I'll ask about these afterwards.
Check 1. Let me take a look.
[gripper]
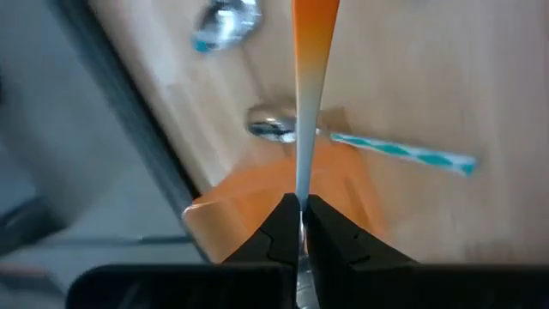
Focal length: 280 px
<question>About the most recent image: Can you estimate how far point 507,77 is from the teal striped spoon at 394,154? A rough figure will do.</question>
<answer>The estimated distance from point 507,77 to the teal striped spoon at 394,154 is 9 cm.</answer>
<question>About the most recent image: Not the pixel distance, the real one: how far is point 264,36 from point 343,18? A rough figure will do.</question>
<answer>The distance of point 264,36 from point 343,18 is about 7 cm.</answer>
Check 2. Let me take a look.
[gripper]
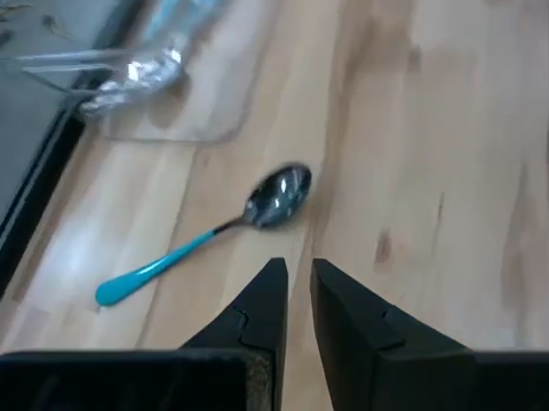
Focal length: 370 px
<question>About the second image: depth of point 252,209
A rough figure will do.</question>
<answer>Point 252,209 is at a depth of 24 cm.</answer>
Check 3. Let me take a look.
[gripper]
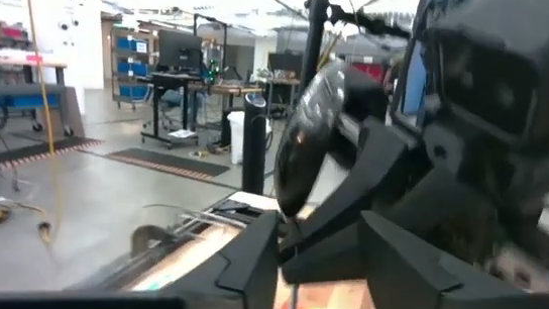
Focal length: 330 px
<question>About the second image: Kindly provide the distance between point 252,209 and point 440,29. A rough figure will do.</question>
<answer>The Euclidean distance from point 252,209 to point 440,29 measures 19 cm.</answer>
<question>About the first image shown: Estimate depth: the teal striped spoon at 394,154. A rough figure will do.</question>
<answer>Measured from the camera, the teal striped spoon at 394,154 is 24 cm away.</answer>
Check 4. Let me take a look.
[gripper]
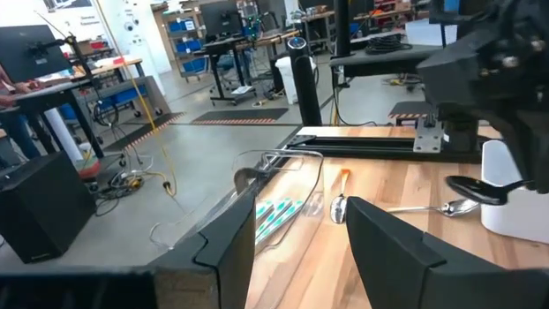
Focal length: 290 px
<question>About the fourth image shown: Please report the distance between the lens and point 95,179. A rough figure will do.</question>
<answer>The depth of point 95,179 is 292 cm.</answer>
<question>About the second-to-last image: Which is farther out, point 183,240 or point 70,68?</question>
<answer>When point 183,240 and point 70,68 are compared by camera distance, the farther is point 70,68.</answer>
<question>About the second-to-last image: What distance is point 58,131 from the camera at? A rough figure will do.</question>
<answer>The distance between the lens and point 58,131 is 444 cm.</answer>
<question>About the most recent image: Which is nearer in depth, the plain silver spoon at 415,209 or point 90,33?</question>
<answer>Of the plain silver spoon at 415,209 and point 90,33, the one in front from the camera's view is the plain silver spoon at 415,209.</answer>
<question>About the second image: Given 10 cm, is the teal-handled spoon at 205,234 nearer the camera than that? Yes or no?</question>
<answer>no</answer>
